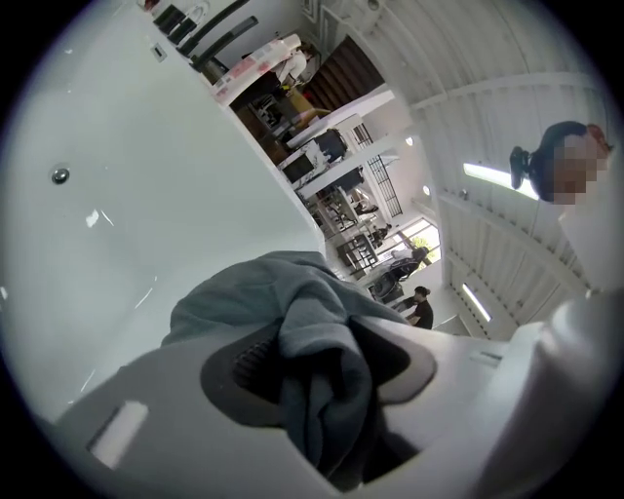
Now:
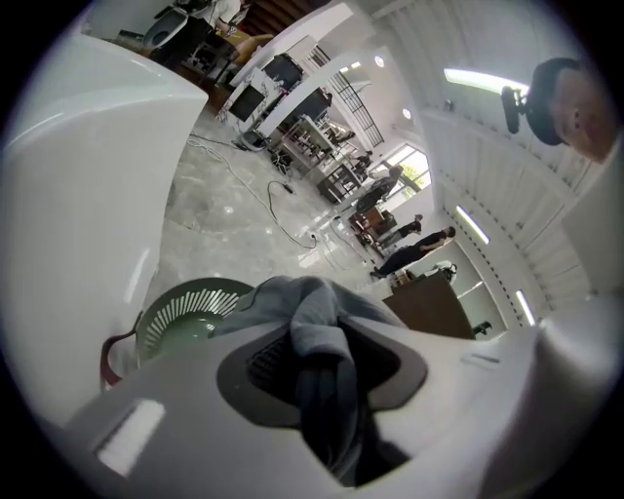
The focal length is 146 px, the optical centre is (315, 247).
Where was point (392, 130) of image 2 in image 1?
[411, 203]
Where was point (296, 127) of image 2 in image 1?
[331, 195]
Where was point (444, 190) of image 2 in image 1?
[452, 267]
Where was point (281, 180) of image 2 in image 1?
hidden
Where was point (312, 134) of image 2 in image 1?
[342, 204]
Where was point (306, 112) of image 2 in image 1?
[342, 185]
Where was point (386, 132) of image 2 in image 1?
[405, 204]
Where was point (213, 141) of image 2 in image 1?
hidden
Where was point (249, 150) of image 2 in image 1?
hidden
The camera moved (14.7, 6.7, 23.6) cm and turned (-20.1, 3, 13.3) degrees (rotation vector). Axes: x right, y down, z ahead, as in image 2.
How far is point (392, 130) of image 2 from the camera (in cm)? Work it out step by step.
Match in image 1: (411, 203)
Lens distortion: too large to triangulate
Depth ≈ 680.0 cm
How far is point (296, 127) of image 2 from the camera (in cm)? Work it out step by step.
Match in image 1: (331, 195)
Lens distortion: too large to triangulate
Depth ≈ 199.6 cm
